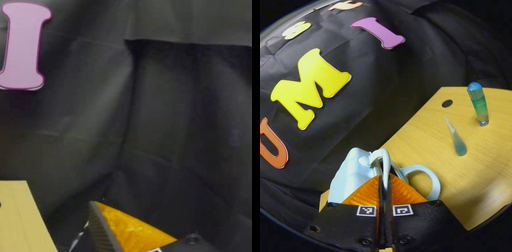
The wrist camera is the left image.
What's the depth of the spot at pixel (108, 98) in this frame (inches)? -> 35.3 inches, roughly.
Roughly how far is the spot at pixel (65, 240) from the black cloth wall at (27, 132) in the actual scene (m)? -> About 0.726 metres apart.
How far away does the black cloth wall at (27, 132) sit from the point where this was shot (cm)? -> 72.9 centimetres.
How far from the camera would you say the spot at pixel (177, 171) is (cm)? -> Maybe 82.3 centimetres.
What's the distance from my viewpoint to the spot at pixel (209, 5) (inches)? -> I'd say 25.4 inches.
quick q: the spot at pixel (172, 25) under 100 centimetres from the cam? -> Yes.
